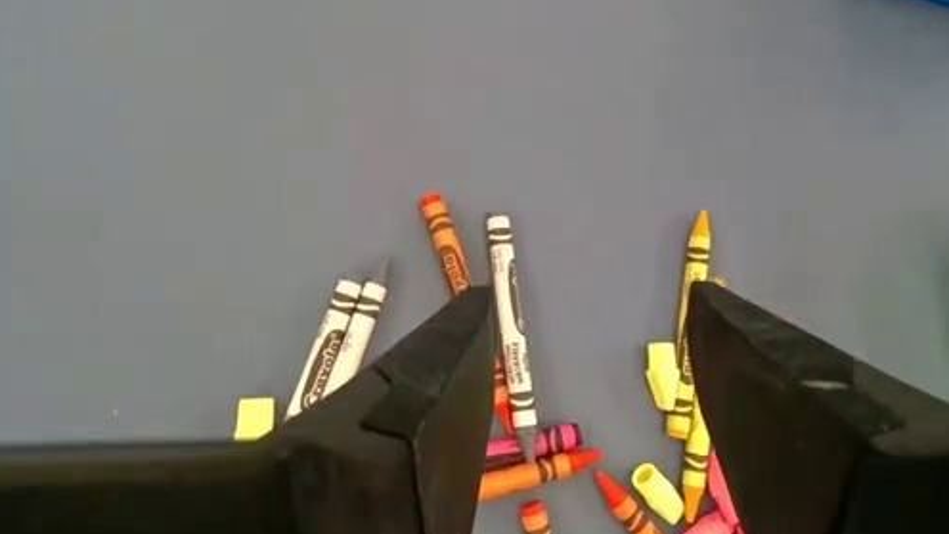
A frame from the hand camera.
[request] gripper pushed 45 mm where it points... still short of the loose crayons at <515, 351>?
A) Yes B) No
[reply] A
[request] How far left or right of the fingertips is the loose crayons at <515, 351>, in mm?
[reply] 16 mm to the left
